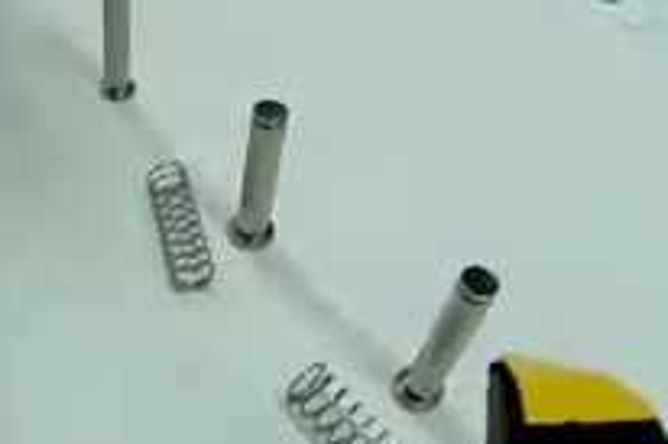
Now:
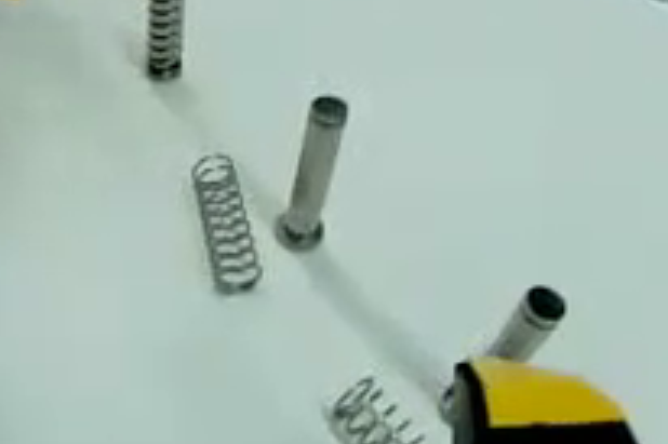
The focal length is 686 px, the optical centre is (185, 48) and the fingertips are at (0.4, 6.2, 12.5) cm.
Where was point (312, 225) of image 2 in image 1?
[263, 225]
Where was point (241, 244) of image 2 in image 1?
[195, 244]
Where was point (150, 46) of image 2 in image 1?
[104, 63]
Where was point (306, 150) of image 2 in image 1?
[251, 153]
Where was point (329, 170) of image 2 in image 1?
[274, 171]
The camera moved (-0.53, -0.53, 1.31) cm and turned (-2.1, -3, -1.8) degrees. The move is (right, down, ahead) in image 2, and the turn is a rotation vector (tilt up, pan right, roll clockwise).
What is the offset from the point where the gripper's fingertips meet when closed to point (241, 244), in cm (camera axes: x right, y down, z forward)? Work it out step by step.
In image 1: (195, 244)
Lens distortion: small
With the camera's turn undone = (195, 244) rotated by (2.1, 3, 1.8) degrees = (225, 218)
Parallax in y = 218 - 244 = -26 px
Pixels from centre = 218 - 48 = 170 px
Depth = (focal length * move down - pixels from centre * move ahead) / parallax = (686 * (-0.53) - 170 * 1.31) / (-26) = (-363.58 - 222.7) / (-26) = -586.28 / (-26) = 22.5 cm
Right of the camera ~ 1.9 cm
Down from the camera ~ 6.6 cm
Offset = (right, down, depth) - fingertips = (1.9, 6.6, 22.5) - (0.4, 6.2, 12.5) = (1.5, 0.4, 10.0) cm
Between the fingers? no
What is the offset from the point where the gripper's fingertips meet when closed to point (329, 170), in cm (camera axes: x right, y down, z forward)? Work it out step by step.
In image 1: (274, 171)
Lens distortion: too large to triangulate
Estimated depth ~ 20.6 cm
Right of the camera = (x - centre x) * depth / focal length = (329 - 185) * 20.6 / 686 = 4.3 cm
Down from the camera = (y - centre y) * depth / focal length = (170 - 48) * 20.6 / 686 = 3.7 cm
Offset = (right, down, depth) - fingertips = (4.3, 3.7, 20.6) - (0.4, 6.2, 12.5) = (3.9, -2.5, 8.1) cm
Between the fingers? no
